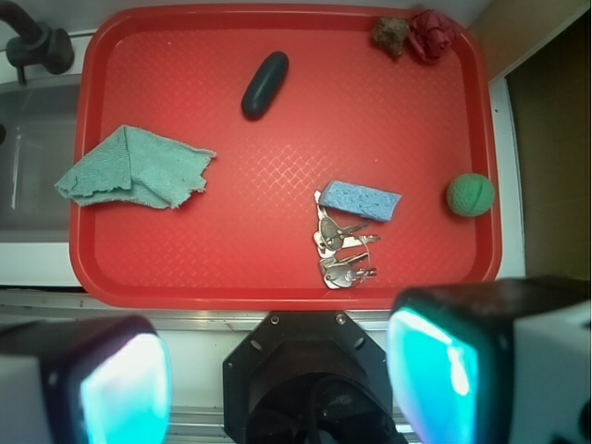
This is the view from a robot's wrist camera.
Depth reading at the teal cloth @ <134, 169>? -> 275 mm.
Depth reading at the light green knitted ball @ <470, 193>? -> 261 mm.
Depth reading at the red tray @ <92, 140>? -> 283 mm.
